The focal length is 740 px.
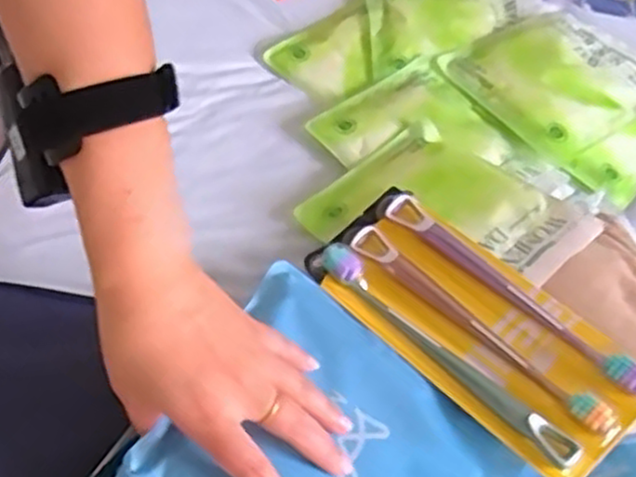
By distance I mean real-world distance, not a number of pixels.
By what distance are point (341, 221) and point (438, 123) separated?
0.400ft

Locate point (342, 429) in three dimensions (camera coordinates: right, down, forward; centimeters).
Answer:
(1.2, 10.6, 40.7)

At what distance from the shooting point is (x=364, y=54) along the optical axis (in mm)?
637

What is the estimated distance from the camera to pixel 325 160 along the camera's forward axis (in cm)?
56.9

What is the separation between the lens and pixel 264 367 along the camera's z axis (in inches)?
14.64

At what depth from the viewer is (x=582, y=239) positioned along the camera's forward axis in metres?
0.504

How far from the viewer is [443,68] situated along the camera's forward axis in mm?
630

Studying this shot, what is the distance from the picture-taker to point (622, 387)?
441 mm

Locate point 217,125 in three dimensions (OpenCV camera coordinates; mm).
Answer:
(-81, -87, 573)

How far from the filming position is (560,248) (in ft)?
1.641

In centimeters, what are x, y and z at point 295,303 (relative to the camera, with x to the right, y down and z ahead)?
(-1.6, 4.1, 45.5)

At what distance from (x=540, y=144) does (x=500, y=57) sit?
0.092 m

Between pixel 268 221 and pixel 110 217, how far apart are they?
209mm

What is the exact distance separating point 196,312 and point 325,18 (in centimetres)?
38.5

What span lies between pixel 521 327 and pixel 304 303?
5.19 inches

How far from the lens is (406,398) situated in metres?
0.436

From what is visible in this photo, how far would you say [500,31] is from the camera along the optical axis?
0.658m

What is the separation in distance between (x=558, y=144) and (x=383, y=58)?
0.151 m
